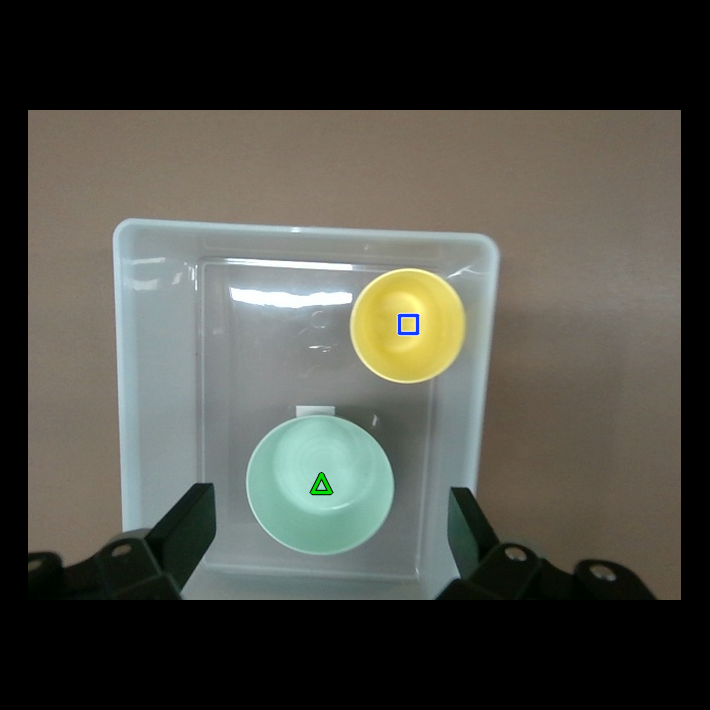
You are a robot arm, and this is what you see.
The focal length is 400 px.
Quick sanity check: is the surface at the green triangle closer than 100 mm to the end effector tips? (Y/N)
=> N
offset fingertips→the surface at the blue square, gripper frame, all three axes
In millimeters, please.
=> 54 mm right, 76 mm up, 188 mm forward
